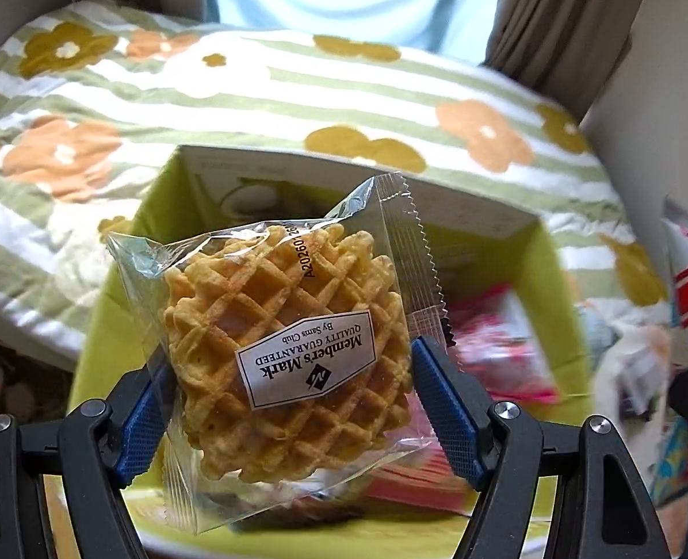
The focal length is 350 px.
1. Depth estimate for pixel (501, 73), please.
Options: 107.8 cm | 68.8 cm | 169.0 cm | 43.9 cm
107.8 cm
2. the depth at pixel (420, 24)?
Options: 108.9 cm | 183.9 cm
108.9 cm
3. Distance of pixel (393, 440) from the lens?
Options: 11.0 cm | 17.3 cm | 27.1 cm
11.0 cm
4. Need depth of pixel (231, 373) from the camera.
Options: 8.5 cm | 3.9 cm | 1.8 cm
8.5 cm
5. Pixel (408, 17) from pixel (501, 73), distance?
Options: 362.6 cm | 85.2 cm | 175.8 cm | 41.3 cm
41.3 cm
